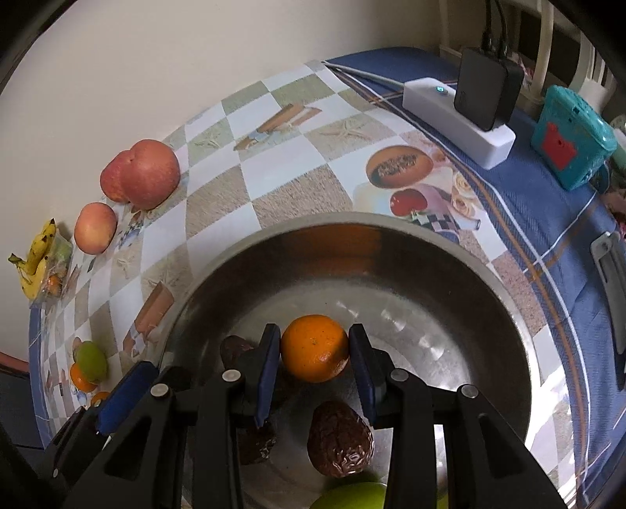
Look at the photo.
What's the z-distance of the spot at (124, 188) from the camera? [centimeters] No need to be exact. 19 centimeters
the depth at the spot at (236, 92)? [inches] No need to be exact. 11 inches
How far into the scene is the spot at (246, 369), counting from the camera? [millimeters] 82 millimeters
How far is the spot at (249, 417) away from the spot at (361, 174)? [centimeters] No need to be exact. 16 centimeters
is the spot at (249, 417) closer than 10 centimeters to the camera Yes
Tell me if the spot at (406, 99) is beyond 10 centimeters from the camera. Yes
